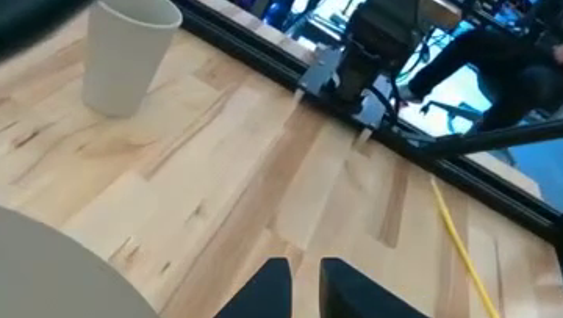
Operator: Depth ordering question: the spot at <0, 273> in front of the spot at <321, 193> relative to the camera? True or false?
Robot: True
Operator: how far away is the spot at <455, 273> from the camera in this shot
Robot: I'd say 55.7 cm.
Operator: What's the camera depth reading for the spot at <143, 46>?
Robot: 45.9 cm.
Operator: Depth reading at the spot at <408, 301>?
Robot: Depth: 48.4 cm.
